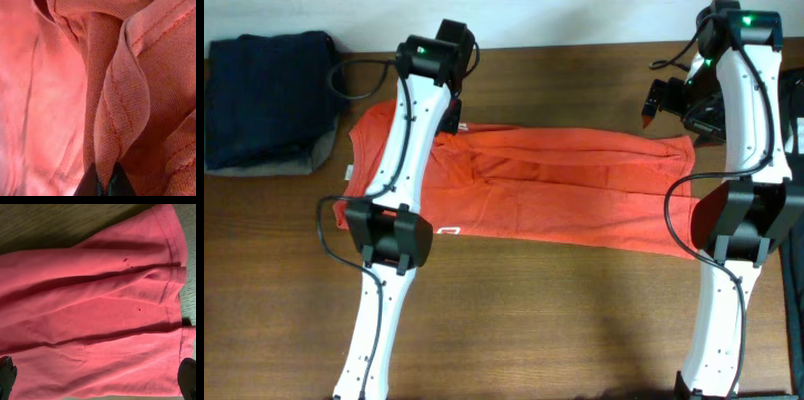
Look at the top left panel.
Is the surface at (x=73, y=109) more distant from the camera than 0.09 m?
yes
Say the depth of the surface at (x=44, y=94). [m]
approx. 0.200 m
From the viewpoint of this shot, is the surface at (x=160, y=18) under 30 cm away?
yes
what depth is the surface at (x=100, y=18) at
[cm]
approx. 14.8 cm
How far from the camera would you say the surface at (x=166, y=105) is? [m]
approx. 0.134 m
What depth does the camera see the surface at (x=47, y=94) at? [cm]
approx. 19.9 cm
